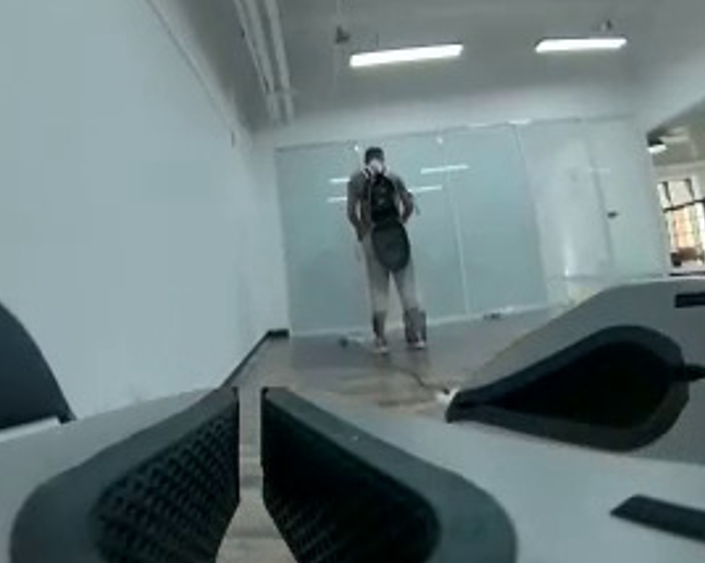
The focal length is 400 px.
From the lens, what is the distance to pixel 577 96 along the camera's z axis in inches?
197.02

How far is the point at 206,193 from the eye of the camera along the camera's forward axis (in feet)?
7.567

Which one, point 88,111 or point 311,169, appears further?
point 311,169

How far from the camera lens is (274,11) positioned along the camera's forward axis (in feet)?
7.754

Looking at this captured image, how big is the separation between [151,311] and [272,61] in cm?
274.7

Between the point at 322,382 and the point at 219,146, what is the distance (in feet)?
6.124

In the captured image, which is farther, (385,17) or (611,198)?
(611,198)

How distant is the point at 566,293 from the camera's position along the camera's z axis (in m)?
5.057

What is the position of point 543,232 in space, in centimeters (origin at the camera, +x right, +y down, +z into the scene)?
(242.7, -54.7, 501.4)

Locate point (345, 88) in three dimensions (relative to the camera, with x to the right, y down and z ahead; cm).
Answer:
(-0.6, -243.5, 469.5)

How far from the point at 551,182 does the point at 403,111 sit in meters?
2.121

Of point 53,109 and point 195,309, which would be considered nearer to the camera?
point 53,109

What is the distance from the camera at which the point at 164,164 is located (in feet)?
5.192

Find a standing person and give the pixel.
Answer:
[385, 243]

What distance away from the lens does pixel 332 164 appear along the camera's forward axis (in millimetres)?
4749

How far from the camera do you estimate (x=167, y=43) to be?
5.265 ft

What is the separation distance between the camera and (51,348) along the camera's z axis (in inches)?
30.59

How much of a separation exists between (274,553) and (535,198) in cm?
504.2
